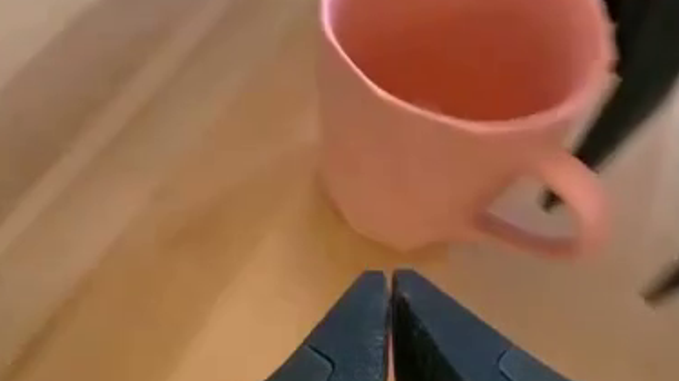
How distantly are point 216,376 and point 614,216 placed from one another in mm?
180

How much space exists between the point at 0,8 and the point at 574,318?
30.1cm

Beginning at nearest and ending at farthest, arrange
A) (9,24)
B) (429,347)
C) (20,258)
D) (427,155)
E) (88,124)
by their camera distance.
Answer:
(429,347)
(427,155)
(20,258)
(88,124)
(9,24)

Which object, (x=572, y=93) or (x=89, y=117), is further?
(x=89, y=117)

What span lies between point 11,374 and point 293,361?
17.7cm

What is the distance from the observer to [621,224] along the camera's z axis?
0.842 ft

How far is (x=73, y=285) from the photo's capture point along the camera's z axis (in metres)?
0.220

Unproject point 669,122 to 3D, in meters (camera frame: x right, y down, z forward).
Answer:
(0.161, -0.033, 0.289)

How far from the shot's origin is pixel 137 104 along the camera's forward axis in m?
0.264

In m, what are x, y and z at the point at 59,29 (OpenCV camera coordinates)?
(-0.137, -0.078, 0.282)

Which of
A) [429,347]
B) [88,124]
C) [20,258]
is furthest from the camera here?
[88,124]

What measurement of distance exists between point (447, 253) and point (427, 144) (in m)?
0.086

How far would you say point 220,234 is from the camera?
0.236 meters

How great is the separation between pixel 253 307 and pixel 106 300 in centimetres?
5.5

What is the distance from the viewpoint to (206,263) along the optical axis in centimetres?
22.9

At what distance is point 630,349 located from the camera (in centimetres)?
22.8

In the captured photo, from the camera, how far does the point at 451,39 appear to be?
0.222 m

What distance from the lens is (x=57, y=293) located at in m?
0.218

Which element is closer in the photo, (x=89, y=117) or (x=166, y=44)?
(x=89, y=117)

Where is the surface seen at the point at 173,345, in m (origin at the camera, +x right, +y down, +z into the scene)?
(-0.061, 0.056, 0.212)

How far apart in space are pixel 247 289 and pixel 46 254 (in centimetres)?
7.9

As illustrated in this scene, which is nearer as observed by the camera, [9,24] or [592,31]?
[592,31]

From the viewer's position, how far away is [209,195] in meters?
0.245
